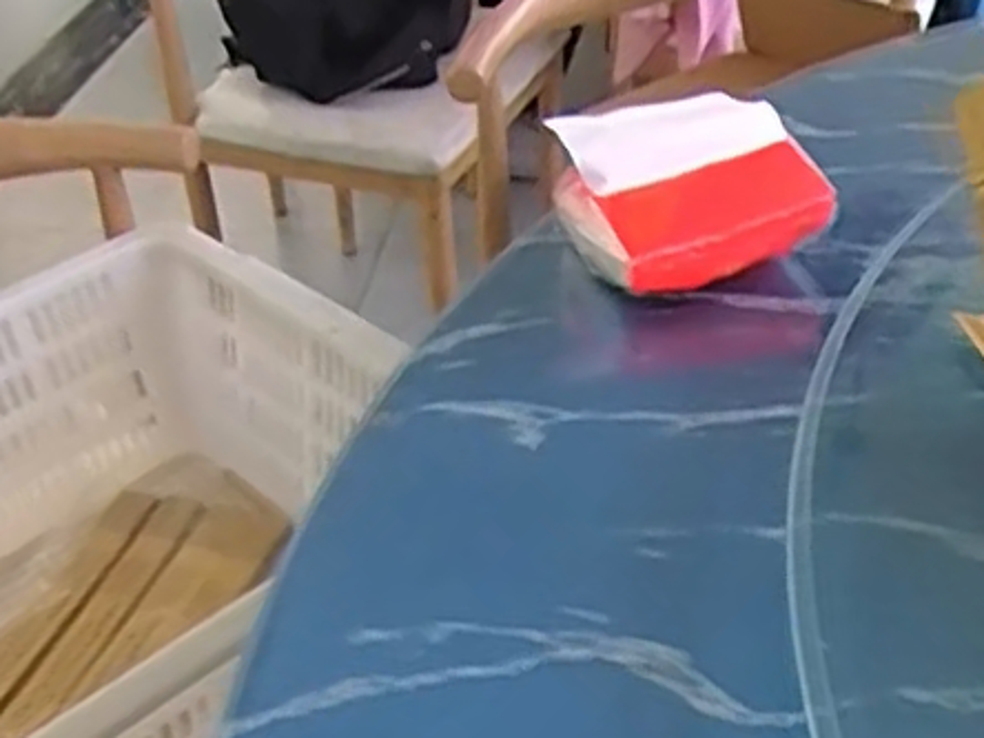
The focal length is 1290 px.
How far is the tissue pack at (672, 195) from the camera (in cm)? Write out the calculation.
Opposite edges: (553, 196), (837, 196)
Actual span ≈ 13.9 cm
Span in pixels = 837 - 553 = 284 px
Depth = focal length · actual span / span in pixels = 1290 · 13.9 / 284 = 63.1 cm
